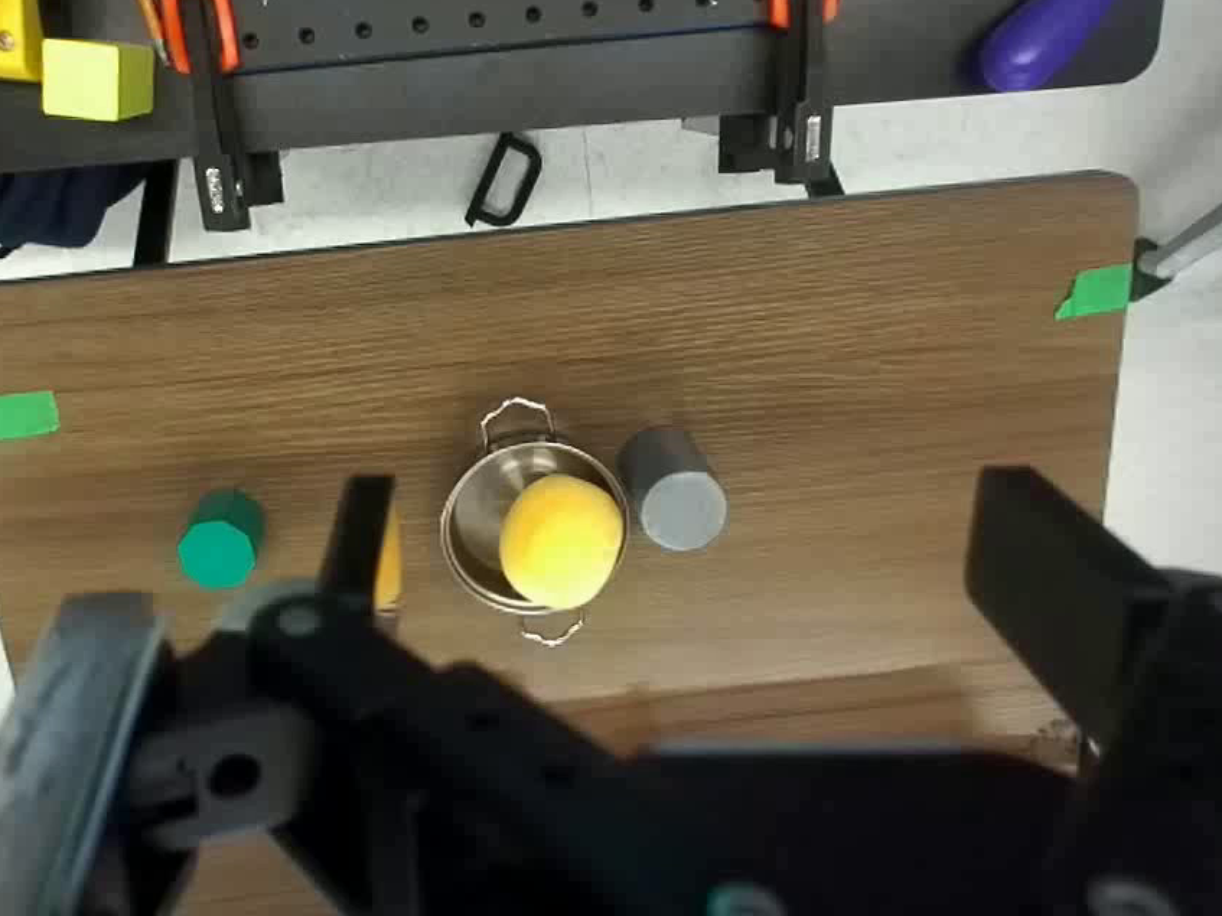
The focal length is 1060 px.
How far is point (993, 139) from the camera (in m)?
1.277
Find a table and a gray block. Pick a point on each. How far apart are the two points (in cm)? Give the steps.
Table: at (902, 355), depth ≈ 58.4 cm
Gray block: at (677, 496), depth ≈ 53.9 cm
Difference across the image ≈ 15.1 cm
Depth difference = 58.4 - 53.9 = 4.5 cm
Straight-line distance = √(difference across the image² + depth difference²) = √(15.1² + 4.5²) = 15.8 cm
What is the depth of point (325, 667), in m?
0.106
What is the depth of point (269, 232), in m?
1.279
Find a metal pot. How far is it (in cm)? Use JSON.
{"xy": [476, 520], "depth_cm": 59.3}
